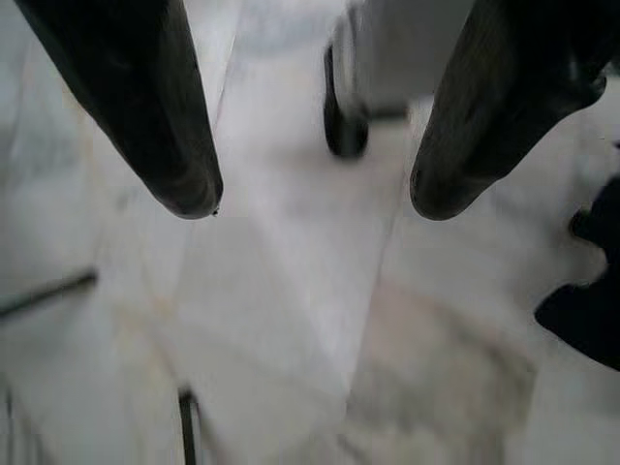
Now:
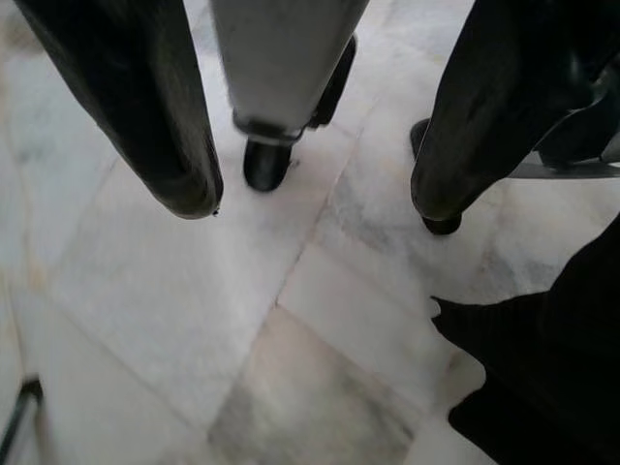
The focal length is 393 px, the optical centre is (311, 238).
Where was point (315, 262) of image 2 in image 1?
[406, 230]
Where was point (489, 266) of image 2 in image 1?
[576, 193]
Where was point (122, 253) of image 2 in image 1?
[229, 264]
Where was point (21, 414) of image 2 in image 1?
[191, 422]
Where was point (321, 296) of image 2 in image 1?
[419, 261]
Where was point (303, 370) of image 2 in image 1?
[419, 332]
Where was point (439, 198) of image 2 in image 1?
on the gripper
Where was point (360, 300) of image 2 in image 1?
[457, 256]
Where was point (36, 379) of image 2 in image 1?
[188, 389]
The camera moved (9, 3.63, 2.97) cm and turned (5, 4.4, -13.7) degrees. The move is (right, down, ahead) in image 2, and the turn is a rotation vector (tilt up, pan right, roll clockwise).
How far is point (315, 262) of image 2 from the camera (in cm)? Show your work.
In image 1: (406, 230)
Lens distortion: small
Without the rotation = (406, 230) rotated by (-5, -4.4, 13.7) degrees = (370, 283)
Shift in x = 370 − 315 = 55 px
Pixels from centre = 370 − 311 = 59 px
Depth = (focal length × move right − pixels from centre × move ahead) ÷ shift = (393 × 9 − 59 × 2.97) ÷ 55 = (3537 − 175.23) ÷ 55 = 3361.77 ÷ 55 = 61.1 cm
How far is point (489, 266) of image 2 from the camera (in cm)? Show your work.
In image 1: (576, 193)
Lens distortion: small
Without the rotation = (576, 193) rotated by (-5, -4.4, 13.7) degrees = (534, 286)
Shift in x = 534 − 489 = 45 px
Pixels from centre = 534 − 311 = 223 px
Depth = (focal length × move right − pixels from centre × move ahead) ÷ shift = (393 × 9 − 223 × 2.97) ÷ 45 = (3537 − 662.31) ÷ 45 = 2874.69 ÷ 45 = 63.9 cm
